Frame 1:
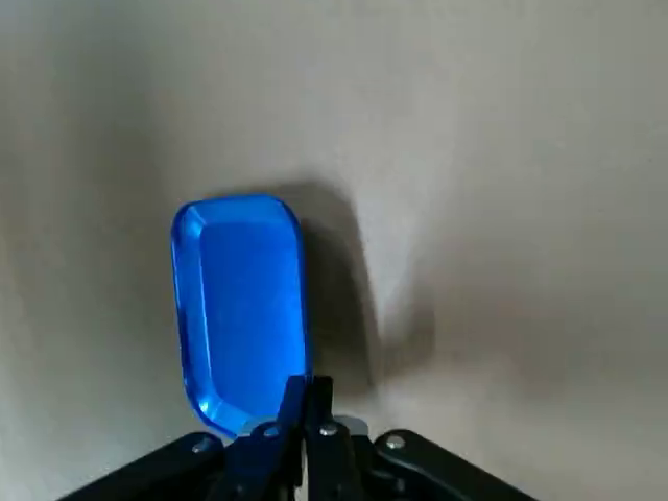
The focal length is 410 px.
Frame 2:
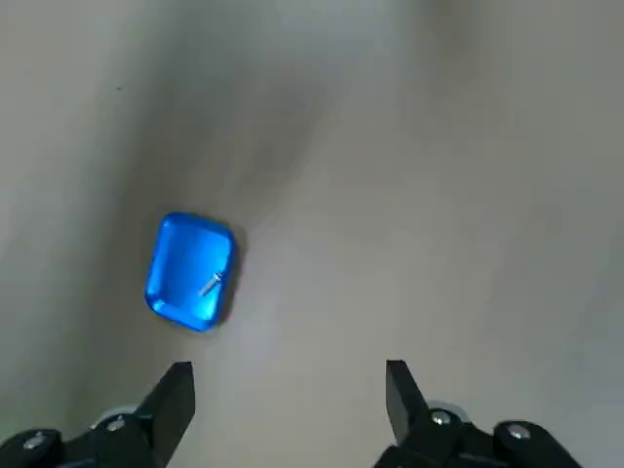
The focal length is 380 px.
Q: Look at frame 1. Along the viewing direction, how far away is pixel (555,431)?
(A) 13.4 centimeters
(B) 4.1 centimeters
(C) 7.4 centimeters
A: A
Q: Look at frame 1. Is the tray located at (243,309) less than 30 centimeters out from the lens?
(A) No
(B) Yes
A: B
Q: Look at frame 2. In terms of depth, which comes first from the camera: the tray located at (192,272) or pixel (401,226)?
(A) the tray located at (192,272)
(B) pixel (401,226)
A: B
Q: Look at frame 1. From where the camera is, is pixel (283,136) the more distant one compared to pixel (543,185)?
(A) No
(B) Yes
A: B
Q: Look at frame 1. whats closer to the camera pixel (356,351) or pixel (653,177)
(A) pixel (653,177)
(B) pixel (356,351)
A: A
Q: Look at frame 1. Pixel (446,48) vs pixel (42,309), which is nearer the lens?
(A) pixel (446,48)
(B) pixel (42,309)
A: A
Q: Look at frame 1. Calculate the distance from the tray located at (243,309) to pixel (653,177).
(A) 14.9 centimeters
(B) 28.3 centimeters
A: A
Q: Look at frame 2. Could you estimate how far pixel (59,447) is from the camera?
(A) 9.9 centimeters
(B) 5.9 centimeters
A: A
